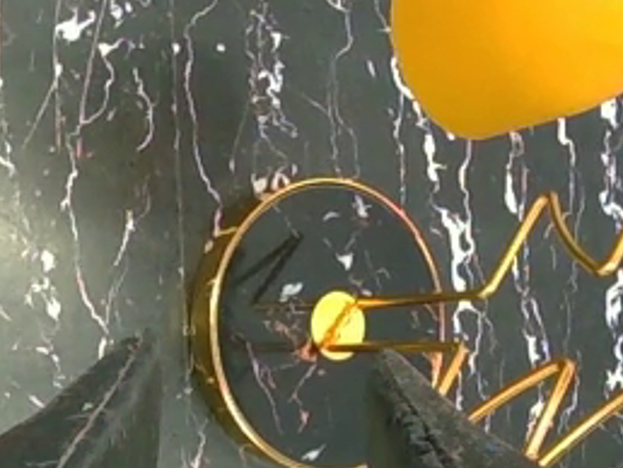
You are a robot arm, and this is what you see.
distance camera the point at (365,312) 50.8 centimeters
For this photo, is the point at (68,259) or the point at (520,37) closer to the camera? the point at (520,37)
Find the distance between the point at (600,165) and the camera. 67.6 centimeters
